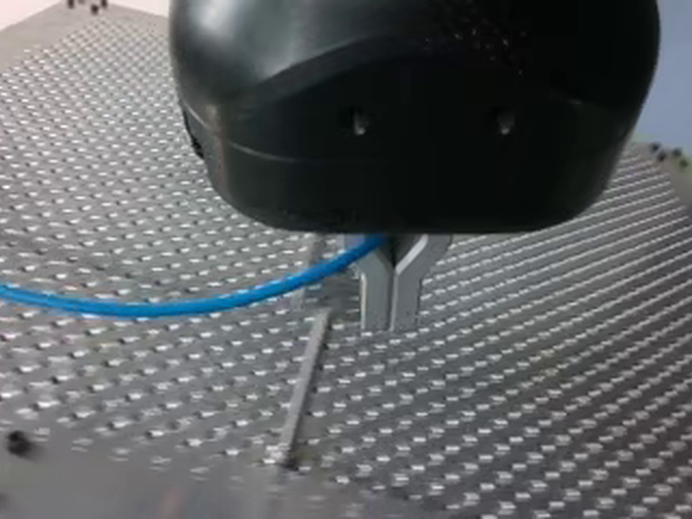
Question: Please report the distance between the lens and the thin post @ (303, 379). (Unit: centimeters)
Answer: 31.6cm

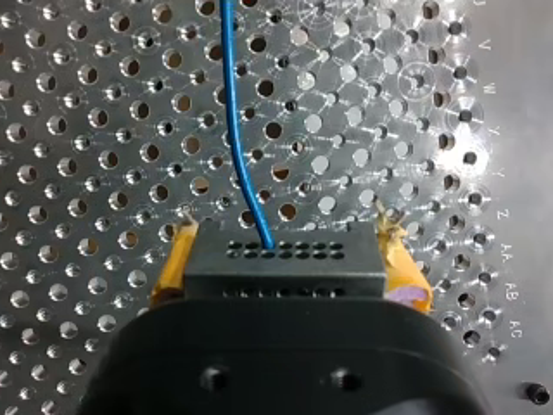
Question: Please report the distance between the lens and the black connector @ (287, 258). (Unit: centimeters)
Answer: 10.9cm

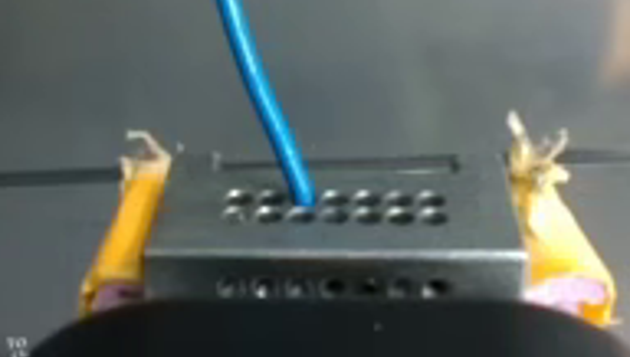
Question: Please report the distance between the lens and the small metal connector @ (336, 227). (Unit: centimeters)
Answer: 10.8cm

